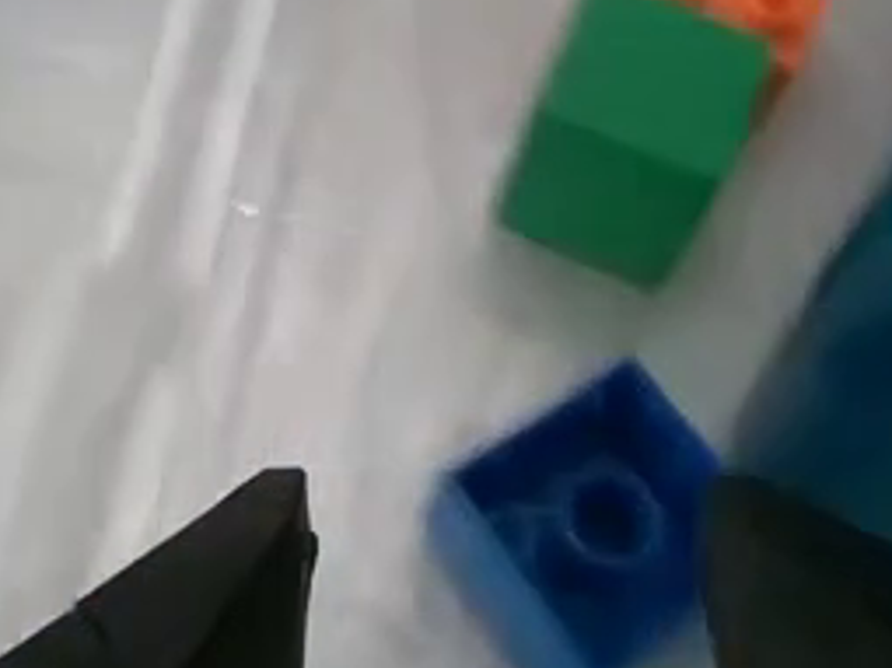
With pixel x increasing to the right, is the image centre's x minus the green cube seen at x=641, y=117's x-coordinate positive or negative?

negative

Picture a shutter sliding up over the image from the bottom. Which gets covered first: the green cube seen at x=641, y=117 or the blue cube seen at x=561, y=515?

the blue cube

